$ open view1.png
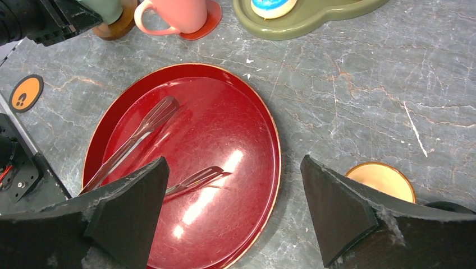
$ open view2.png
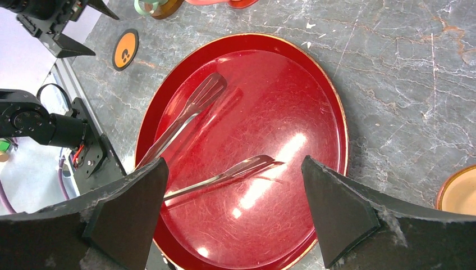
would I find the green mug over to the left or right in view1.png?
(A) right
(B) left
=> B
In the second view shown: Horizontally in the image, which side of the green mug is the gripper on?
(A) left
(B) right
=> B
